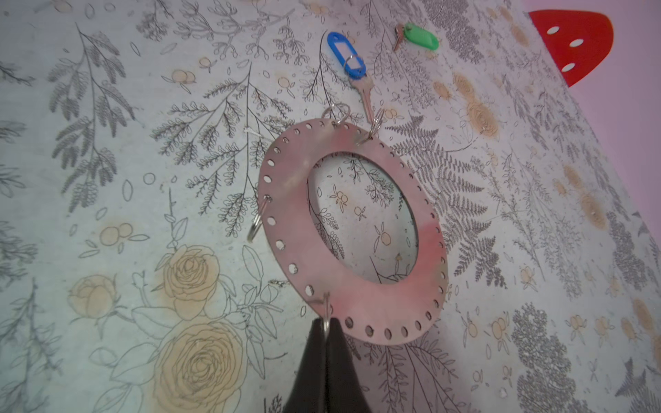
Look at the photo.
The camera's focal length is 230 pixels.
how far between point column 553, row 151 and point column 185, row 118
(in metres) 0.393 metres.
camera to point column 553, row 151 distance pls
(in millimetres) 284 millimetres.
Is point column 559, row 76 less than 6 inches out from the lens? No.
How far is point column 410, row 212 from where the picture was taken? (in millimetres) 179 millimetres.
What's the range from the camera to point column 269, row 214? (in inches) 5.4 inches.
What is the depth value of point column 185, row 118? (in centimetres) 14.5 centimetres.
